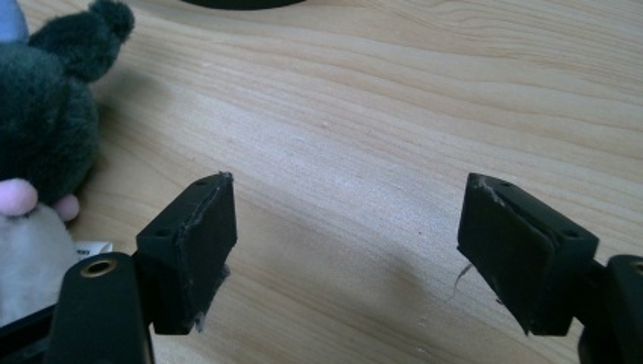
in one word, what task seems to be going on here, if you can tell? unclear
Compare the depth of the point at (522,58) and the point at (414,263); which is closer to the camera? point at (414,263)
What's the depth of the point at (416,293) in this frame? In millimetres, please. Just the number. 117
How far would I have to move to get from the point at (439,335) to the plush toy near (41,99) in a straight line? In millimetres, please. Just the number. 144
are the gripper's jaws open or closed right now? they're wide open with nothing between them.
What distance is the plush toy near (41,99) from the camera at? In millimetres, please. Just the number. 95
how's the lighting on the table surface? it's lit fairly softly, with a pale bluish sheen across the middle of the wood.
